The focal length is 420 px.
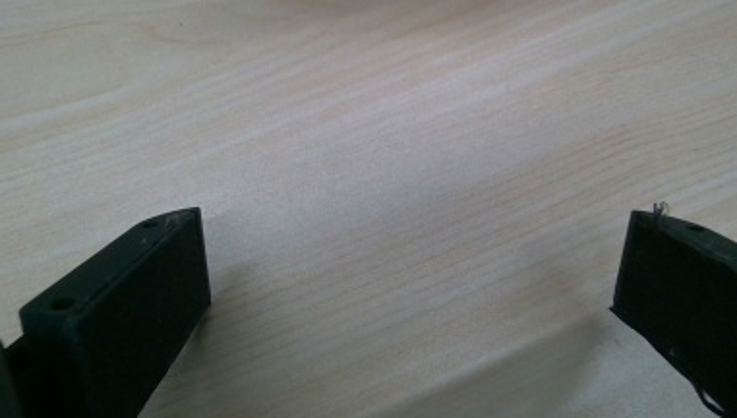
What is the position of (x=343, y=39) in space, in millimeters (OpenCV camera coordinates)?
(-8, -53, 131)

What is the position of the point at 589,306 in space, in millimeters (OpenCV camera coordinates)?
(54, 24, 102)

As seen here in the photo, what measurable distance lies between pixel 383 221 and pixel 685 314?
0.065m

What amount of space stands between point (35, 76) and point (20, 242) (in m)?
0.052

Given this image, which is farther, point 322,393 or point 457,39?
point 457,39

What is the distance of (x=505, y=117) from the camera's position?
0.398 feet

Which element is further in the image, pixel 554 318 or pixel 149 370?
pixel 554 318

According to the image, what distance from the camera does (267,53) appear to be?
5.04 inches

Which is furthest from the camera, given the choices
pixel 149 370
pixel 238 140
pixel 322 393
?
pixel 238 140

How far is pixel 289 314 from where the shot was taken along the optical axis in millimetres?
100

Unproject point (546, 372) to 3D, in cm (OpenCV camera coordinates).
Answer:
(4.1, 3.8, 9.6)

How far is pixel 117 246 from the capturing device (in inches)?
2.77

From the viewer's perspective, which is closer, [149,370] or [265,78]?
[149,370]

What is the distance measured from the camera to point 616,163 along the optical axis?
11.6cm

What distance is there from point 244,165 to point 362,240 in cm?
3.8

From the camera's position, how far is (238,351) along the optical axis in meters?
0.097

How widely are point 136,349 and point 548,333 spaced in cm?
8.6

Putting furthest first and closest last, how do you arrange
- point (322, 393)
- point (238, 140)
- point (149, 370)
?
point (238, 140), point (322, 393), point (149, 370)

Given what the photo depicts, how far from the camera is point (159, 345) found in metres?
0.072

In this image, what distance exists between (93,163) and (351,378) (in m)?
0.088

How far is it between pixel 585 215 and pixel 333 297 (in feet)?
0.227

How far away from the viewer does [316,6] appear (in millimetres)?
136

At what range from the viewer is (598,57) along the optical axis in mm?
130
